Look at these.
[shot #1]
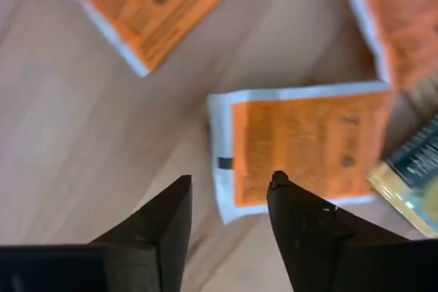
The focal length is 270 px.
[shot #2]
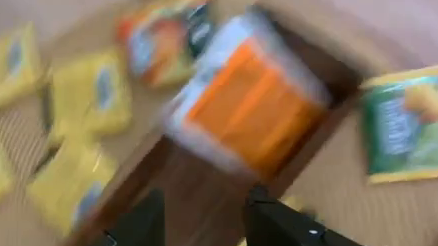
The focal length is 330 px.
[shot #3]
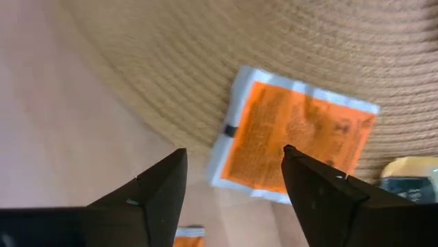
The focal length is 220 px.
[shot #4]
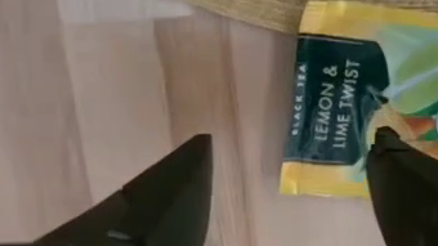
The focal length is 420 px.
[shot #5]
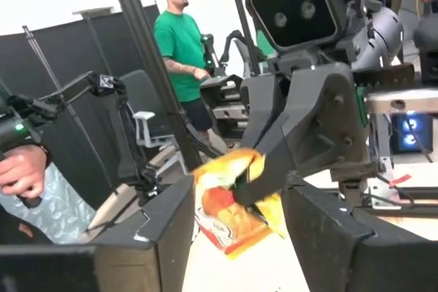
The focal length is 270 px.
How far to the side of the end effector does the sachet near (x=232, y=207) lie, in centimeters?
left 0.4
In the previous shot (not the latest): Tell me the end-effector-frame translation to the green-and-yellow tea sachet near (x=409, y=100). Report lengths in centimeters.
right 3.7, then up 0.5, then forward 2.5
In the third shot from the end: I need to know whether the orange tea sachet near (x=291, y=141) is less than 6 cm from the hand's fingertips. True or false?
True
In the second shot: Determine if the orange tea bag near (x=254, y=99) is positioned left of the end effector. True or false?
False
